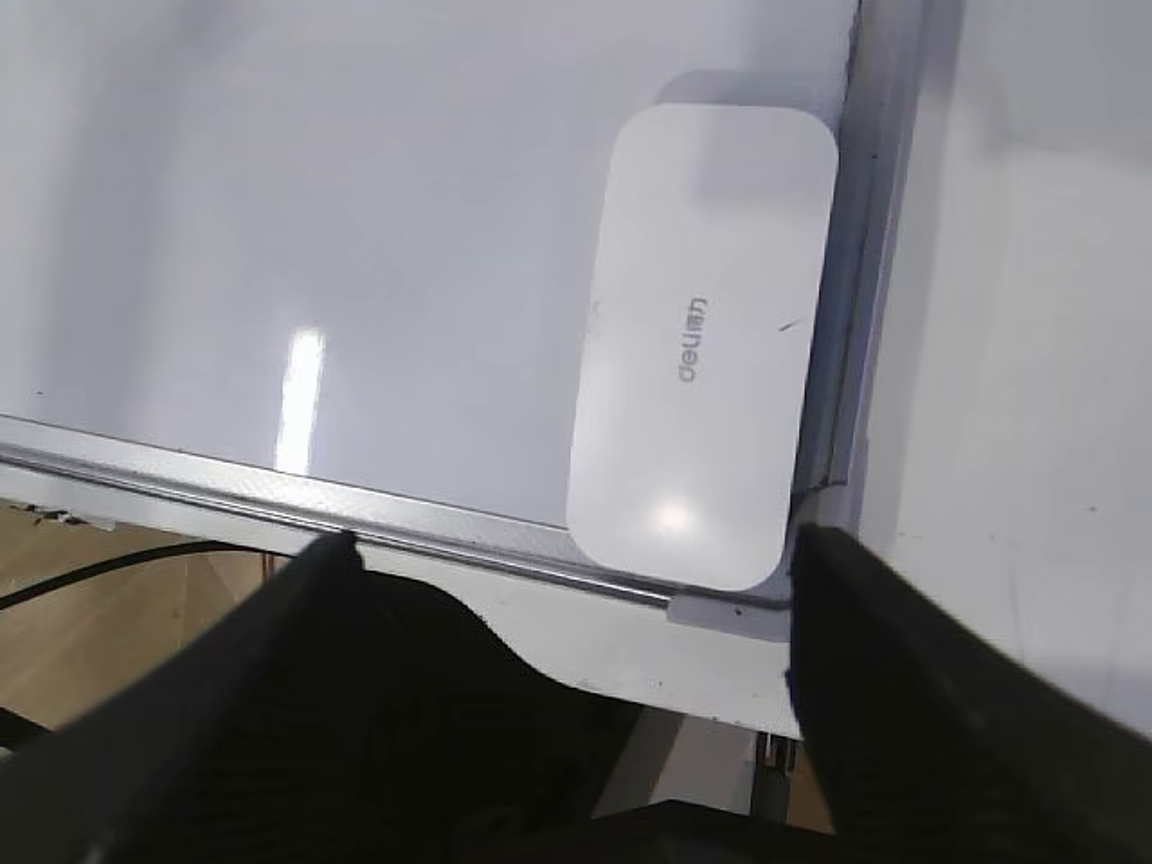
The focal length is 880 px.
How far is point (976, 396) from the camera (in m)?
0.258
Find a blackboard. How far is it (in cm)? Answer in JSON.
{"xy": [269, 270], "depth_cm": 30.9}
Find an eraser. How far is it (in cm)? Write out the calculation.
Position in the image: (708, 344)
Opposite edges: (664, 578), (732, 104)
Span in the image = √((732 - 664)² + (578 - 104)²) = 479 px
Actual span ≈ 13.1 cm
Depth = focal length · actual span / span in the image = 880 · 13.1 / 479 = 24.1 cm
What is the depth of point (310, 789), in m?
0.100
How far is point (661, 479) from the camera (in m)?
0.241
